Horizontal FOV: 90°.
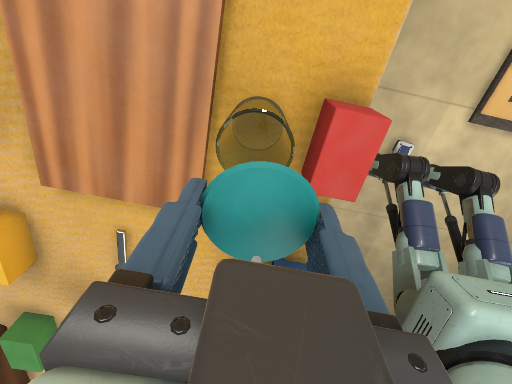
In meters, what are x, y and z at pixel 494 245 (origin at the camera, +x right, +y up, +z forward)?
(0.559, -0.125, 0.605)

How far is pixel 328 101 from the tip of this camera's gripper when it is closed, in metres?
0.190

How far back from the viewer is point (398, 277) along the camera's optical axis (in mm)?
611

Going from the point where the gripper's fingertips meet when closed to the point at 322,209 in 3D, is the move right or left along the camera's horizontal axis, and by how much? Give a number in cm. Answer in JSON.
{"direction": "right", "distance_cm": 3.6}

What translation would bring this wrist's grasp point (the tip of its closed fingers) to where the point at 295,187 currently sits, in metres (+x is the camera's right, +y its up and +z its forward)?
(0.019, 0.013, -0.028)

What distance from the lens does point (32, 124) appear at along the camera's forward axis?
0.318 meters

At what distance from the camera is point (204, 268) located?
1.479 ft

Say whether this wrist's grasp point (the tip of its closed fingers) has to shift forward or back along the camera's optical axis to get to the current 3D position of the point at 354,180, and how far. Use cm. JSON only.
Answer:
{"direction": "forward", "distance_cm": 13.5}

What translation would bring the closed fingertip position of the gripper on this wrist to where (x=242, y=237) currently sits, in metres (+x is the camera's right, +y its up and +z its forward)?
(-0.009, -0.014, -0.013)

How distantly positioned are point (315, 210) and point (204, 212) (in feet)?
0.193

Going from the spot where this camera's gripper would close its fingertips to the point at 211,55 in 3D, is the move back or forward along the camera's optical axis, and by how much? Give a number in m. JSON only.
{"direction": "forward", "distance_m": 0.117}

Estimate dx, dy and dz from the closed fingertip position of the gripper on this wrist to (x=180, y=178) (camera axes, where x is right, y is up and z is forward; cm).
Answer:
(-10.3, 2.9, 18.9)

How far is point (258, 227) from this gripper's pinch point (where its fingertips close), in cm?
2.1

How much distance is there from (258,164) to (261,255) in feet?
0.188

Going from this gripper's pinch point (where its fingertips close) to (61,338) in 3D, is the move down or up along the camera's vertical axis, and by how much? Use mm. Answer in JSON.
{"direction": "down", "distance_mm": 20}

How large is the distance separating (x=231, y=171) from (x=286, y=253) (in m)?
0.060

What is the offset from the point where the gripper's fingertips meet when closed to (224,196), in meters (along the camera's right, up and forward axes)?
(-0.017, 0.009, -0.026)

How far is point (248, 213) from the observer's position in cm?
13.5

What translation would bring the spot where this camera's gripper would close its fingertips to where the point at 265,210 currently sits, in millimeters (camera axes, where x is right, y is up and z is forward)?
(4, 1, -23)

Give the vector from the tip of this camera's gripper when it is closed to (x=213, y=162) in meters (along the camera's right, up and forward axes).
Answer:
(-0.059, 0.051, 0.196)
